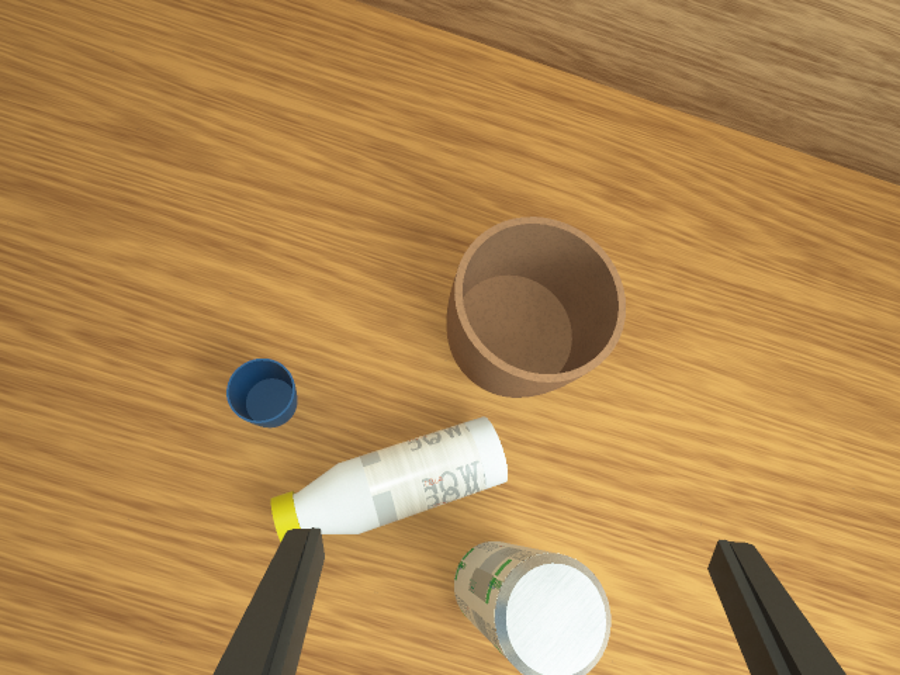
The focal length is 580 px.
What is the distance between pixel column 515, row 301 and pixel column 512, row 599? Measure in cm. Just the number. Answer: 23.4
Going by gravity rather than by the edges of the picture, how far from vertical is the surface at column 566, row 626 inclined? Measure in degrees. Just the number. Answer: 90
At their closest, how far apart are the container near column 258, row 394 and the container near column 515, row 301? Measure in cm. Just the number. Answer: 10.5
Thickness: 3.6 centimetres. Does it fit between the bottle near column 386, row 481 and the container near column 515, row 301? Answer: nope
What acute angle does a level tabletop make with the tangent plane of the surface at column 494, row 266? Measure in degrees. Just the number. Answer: 84
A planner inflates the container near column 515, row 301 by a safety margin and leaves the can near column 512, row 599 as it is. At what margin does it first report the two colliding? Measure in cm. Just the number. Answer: 9.3
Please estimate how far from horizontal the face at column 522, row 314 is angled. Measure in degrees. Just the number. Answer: 0
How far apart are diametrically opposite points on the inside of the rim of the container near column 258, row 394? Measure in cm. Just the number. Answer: 3.8
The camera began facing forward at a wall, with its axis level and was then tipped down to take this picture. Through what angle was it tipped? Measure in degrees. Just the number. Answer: 71
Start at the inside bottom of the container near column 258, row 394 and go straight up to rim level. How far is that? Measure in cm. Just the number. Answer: 3.9
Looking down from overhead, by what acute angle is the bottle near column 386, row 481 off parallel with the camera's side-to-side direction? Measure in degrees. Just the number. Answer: 19
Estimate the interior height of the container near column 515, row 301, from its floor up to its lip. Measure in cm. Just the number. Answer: 7.4
